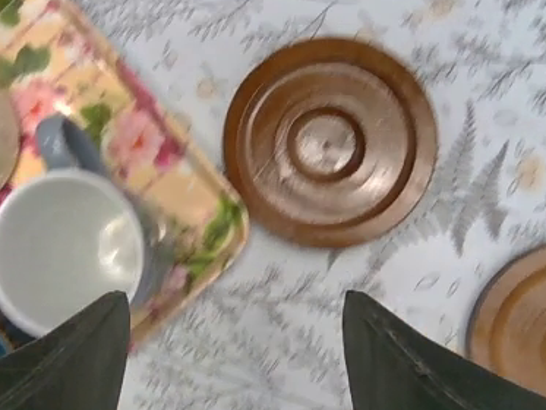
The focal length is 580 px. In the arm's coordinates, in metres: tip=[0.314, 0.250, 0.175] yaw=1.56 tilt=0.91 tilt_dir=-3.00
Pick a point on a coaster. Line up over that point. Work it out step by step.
Coaster: pixel (330, 129)
Spot straight below the gripper: (297, 272)
Gap right in the picture ≈ 0.017 m
Gap up in the picture ≈ 0.075 m
Picture right, in the arm's axes = (cos(yaw), sin(yaw)) = (cos(1.56), sin(1.56)) = (0.011, 1.000)
Picture up, in the arm's axes = (-sin(yaw), cos(yaw)) = (-1.000, 0.011)
Move = gap right * picture right + gap up * picture up = 0.017 * (0.011, 1.000) + 0.075 * (-1.000, 0.011) = (-0.075, 0.018) m
Target = tip + move = (0.314, 0.250) + (-0.075, 0.018) = (0.239, 0.268) m
Length of the move = sqrt((-0.075)^2 + 0.018^2) = 0.077 m
Lined up before the move (within 0.02 m)? 0.077 >= 0.02, so no
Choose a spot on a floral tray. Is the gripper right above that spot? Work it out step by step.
Floral tray: pixel (16, 32)
Spot straight below the gripper: (297, 272)
Gap right in the picture ≈ -0.163 m
Gap up in the picture ≈ 0.138 m
Picture right, in the arm's axes = (cos(yaw), sin(yaw)) = (cos(1.56), sin(1.56)) = (0.011, 1.000)
Picture up, in the arm's axes = (-sin(yaw), cos(yaw)) = (-1.000, 0.011)
Move = gap right * picture right + gap up * picture up = -0.163 * (0.011, 1.000) + 0.138 * (-1.000, 0.011) = (-0.140, -0.161) m
Target = tip + move = (0.314, 0.250) + (-0.140, -0.161) = (0.174, 0.089) m
Length of the move = sqrt((-0.140)^2 + (-0.161)^2) = 0.213 m
Lined up (within 0.02 m)? 0.213 >= 0.02, so no
